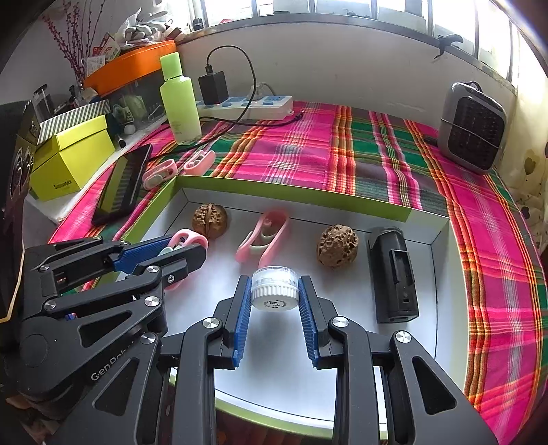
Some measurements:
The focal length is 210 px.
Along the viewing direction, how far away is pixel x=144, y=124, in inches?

16.5 in, roughly.

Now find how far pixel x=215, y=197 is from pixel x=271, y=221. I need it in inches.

I'd say 2.5 in.

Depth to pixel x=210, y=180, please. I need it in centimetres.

I'd estimate 17.2 cm.

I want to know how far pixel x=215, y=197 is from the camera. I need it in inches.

7.3 in, roughly.

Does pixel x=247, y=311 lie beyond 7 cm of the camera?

yes

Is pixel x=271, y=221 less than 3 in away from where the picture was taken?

no

